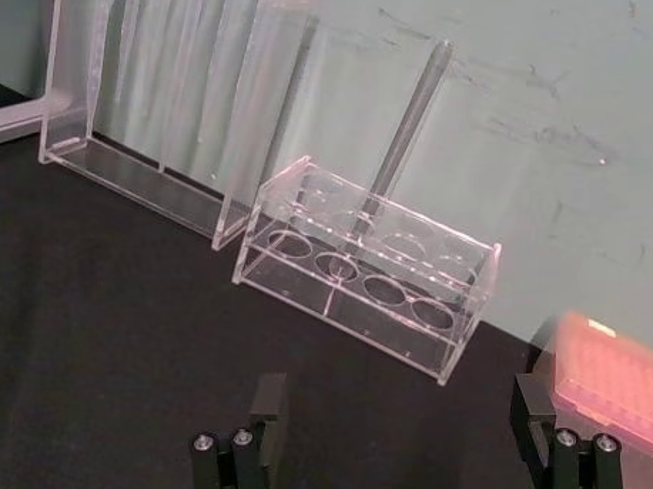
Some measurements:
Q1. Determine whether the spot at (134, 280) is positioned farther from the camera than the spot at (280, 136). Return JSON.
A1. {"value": false}

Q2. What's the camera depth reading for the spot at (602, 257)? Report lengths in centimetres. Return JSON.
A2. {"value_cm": 37.6}

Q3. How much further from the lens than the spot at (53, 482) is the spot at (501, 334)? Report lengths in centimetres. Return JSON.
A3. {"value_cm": 18.4}

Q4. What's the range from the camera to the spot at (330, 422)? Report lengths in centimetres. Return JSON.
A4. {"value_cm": 30.5}

